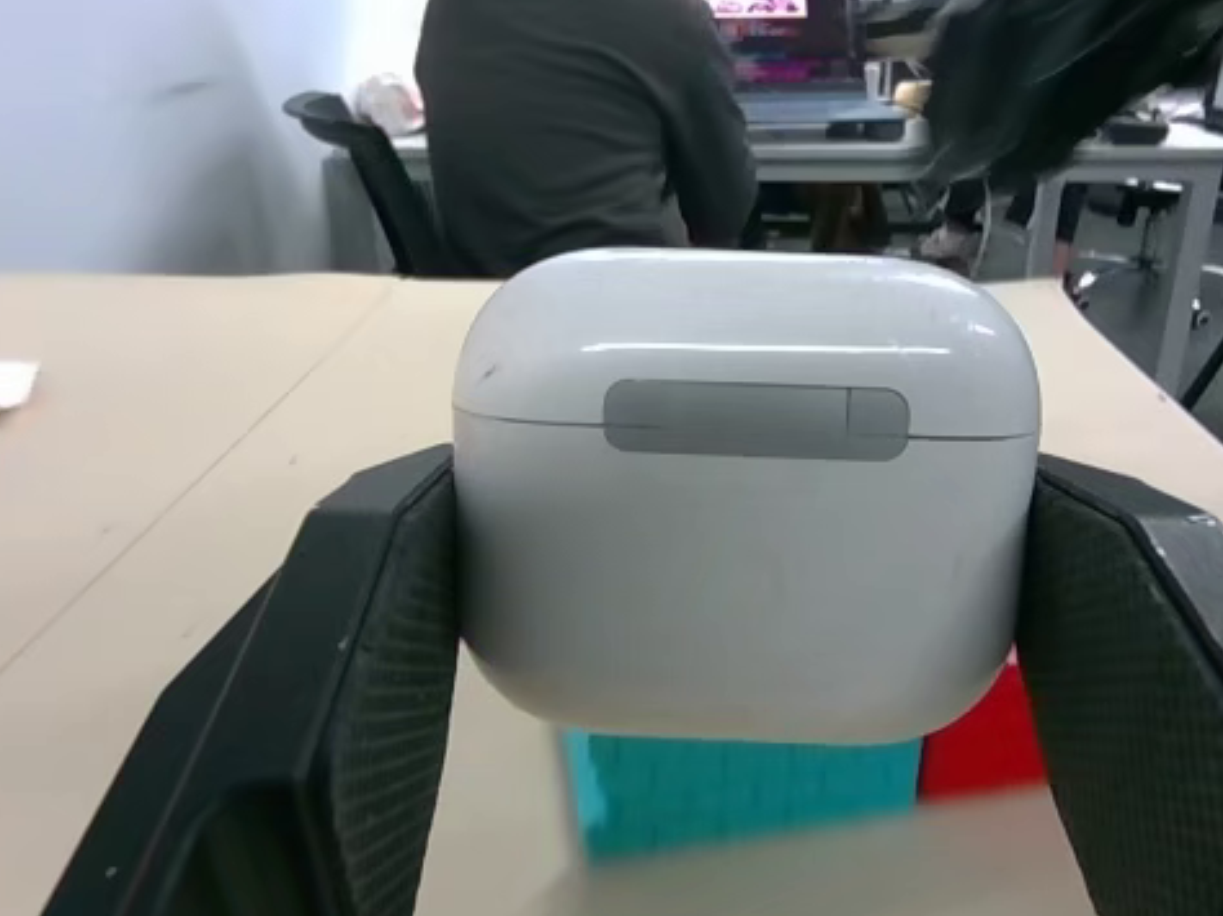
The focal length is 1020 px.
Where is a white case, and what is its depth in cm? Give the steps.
Location: (744, 470)
Edges: (458, 483), (1025, 508)
Apparent size = sqrt((1025 - 458)^2 + (508 - 483)^2) = 568 px
Real size ≈ 5.0 cm
Depth = focal length * real size / apparent size = 1020 * 5.0 / 568 = 9.0 cm
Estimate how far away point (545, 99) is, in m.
1.076
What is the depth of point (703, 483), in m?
0.087
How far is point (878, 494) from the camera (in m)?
0.086
